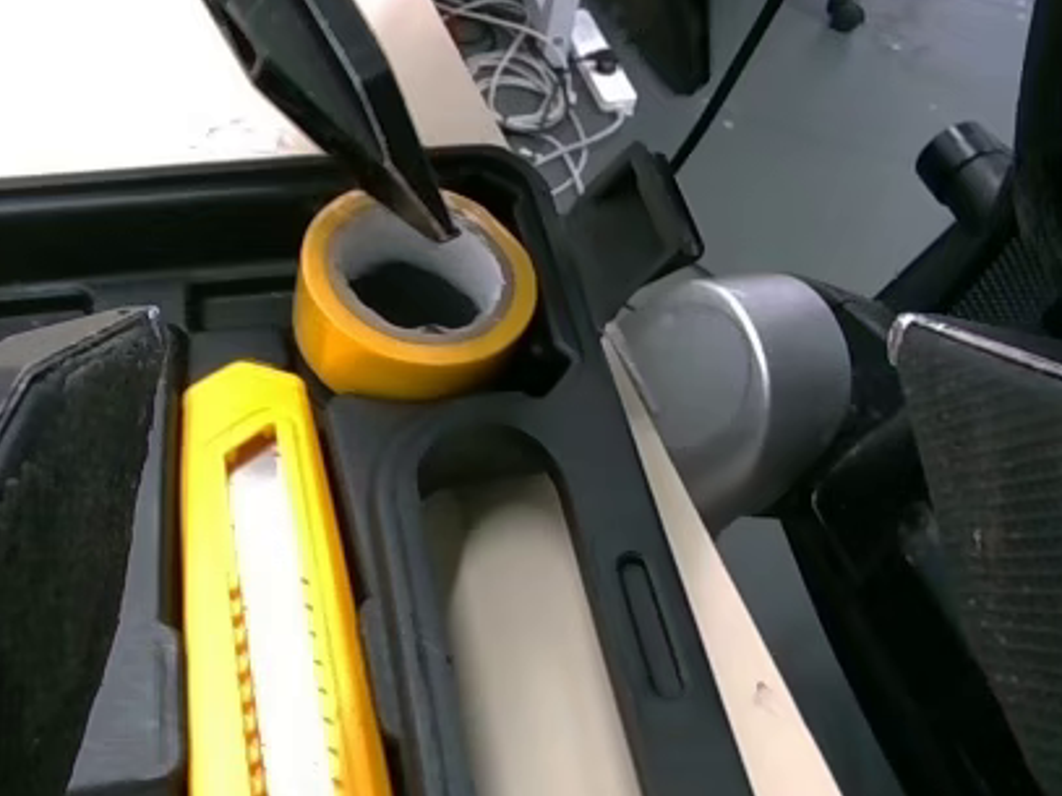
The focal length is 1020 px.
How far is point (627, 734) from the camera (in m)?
0.162
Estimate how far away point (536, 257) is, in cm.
22.1
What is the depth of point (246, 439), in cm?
19.5
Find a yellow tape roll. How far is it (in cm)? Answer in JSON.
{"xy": [390, 345], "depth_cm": 19.1}
